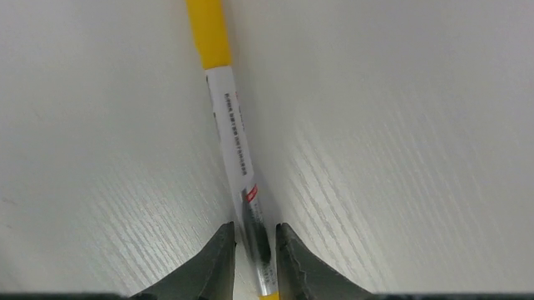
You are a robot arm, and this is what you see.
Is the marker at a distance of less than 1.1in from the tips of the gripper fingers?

no

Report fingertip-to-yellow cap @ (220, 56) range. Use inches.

2.7in

